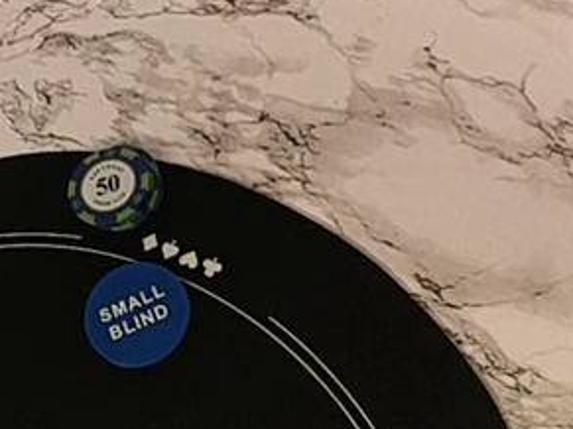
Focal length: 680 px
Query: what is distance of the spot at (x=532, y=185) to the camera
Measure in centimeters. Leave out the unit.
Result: 30.3
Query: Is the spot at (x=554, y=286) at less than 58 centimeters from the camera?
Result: yes
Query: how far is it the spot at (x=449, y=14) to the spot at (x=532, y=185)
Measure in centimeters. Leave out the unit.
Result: 10.5
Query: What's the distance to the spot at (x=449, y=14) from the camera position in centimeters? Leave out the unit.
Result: 34.7
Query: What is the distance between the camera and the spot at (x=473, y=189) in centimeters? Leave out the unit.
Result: 30.5
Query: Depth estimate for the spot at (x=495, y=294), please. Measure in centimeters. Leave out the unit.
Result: 28.5
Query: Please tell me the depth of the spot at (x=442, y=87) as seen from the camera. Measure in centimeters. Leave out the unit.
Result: 32.9
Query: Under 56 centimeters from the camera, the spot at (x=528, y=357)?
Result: yes
